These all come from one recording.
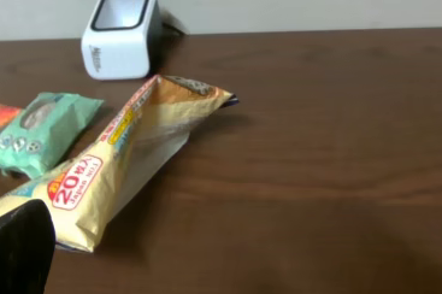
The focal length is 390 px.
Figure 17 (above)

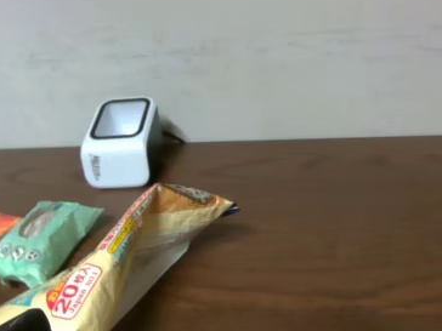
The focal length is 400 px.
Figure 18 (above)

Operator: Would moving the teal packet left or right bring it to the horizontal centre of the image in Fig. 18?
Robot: right
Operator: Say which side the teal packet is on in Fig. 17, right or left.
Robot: left
